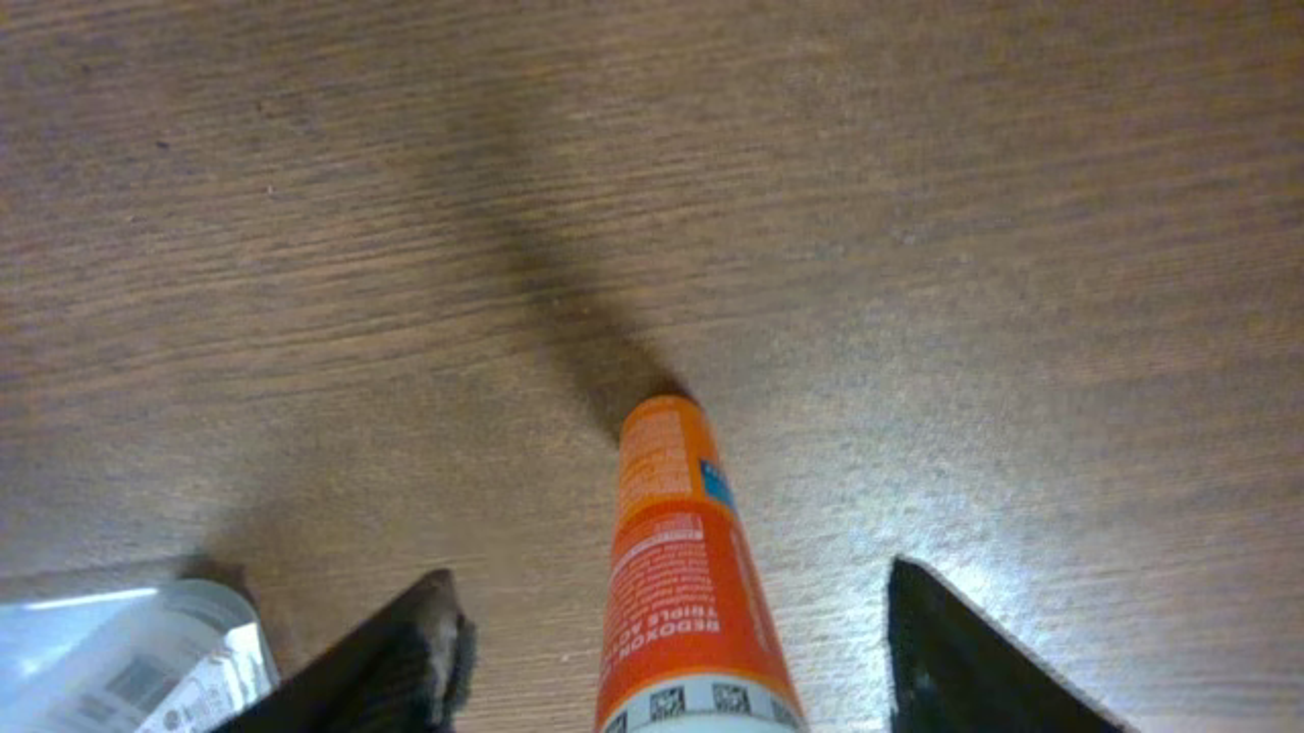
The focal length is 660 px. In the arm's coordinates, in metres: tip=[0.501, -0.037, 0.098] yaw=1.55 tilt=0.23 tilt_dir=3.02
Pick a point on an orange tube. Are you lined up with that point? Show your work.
Orange tube: pixel (695, 670)
Spot straight below the gripper: (644, 606)
Gap right in the picture ≈ 0.006 m
Gap up in the picture ≈ 0.002 m
Picture right, in the arm's axes = (cos(yaw), sin(yaw)) = (cos(1.55), sin(1.55)) = (0.021, 1.000)
Picture up, in the arm's axes = (-sin(yaw), cos(yaw)) = (-1.000, 0.021)
Move = gap right × picture right + gap up × picture up = 0.006 × (0.021, 1.000) + 0.002 × (-1.000, 0.021) = (-0.002, 0.006) m
New position = tip + move = (0.501, -0.037) + (-0.002, 0.006) = (0.499, -0.031) m
Distance to move = √((-0.002)² + 0.006²) = 0.006 m
Lined up (within 0.02 m)? 0.006 < 0.02, so yes
